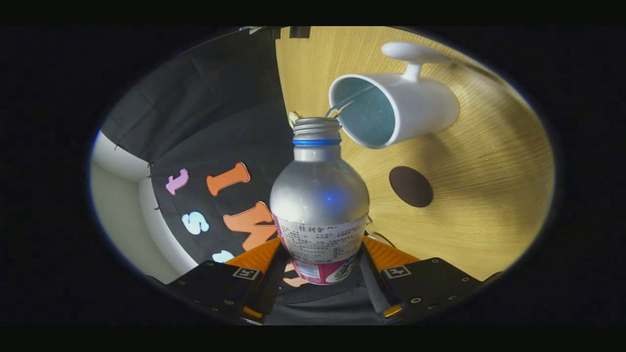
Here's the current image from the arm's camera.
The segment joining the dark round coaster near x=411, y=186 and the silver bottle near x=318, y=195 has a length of 173mm.
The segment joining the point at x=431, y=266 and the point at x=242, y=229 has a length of 755mm.
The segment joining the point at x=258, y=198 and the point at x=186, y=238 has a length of 536mm.
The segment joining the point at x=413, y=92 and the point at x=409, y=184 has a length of 155mm.
